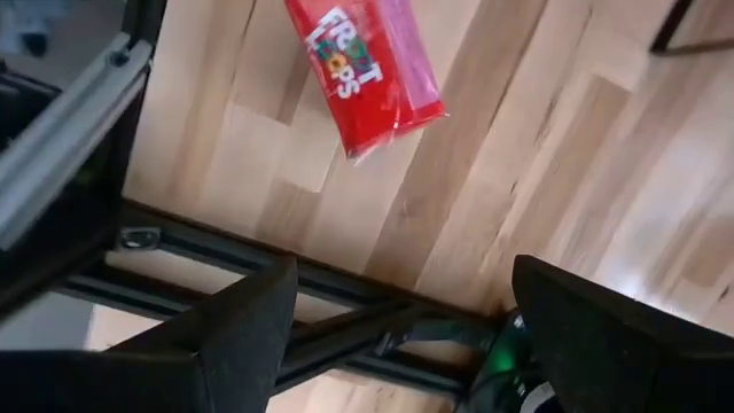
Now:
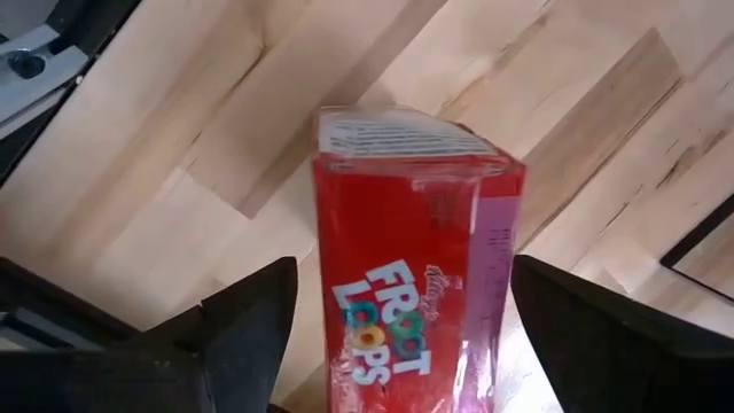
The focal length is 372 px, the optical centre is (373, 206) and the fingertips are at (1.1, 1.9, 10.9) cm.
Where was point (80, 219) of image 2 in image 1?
[182, 163]
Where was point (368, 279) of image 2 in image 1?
[322, 24]
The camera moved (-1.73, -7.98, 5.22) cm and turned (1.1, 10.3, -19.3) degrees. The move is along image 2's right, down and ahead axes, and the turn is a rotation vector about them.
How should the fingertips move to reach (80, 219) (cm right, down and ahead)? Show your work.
Same point in image 1: (182, 163)
Lens distortion: small
Corrected for the turn = (182, 163) rotated by (-1.1, -10.3, 19.3) degrees = (118, 86)
Disparity in y = 86 − 219 = -133 px
Pixels from centre = 86 − 206 = -120 px
Depth = (focal length × move down − pixels from centre × move ahead) ÷ disparity = (372 × (-7.98) − (-120) × 5.22) ÷ (-133) = (-2968.56 − (-626.4)) ÷ (-133) = -2342.16 ÷ (-133) = 17.6 cm
Right of the camera = (x − centre x) × depth ÷ focal length = (80 − 373) × 17.6 ÷ 372 = -13.9 cm
Down from the camera = (y − centre y) × depth ÷ focal length = (219 − 206) × 17.6 ÷ 372 = 0.6 cm
Offset = (right, down, depth) − fingertips = (-13.9, 0.6, 17.6) − (1.1, 1.9, 10.9) = (-15.0, -1.3, 6.7) cm
Between the fingers? no
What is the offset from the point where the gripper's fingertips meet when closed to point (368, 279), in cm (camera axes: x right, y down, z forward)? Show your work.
Same point in image 1: (322, 24)
Lens distortion: small
Corrected for the turn = (322, 24) rotated by (-1.1, -10.3, 19.3) degrees = (318, 10)
Disparity in y = 10 − 279 = -269 px
Pixels from centre = 10 − 206 = -196 px
Depth = (focal length × move down − pixels from centre × move ahead) ÷ disparity = (372 × (-7.98) − (-196) × 5.22) ÷ (-269) = (-2968.56 − (-1023.12)) ÷ (-269) = -1945.44 ÷ (-269) = 7.2 cm
Right of the camera = (x − centre x) × depth ÷ focal length = (368 − 373) × 7.2 ÷ 372 = -0.1 cm
Down from the camera = (y − centre y) × depth ÷ focal length = (279 − 206) × 7.2 ÷ 372 = 1.4 cm
Offset = (right, down, depth) − fingertips = (-0.1, 1.4, 7.2) − (1.1, 1.9, 10.9) = (-1.2, -0.5, -3.7) cm
Between the fingers? maybe
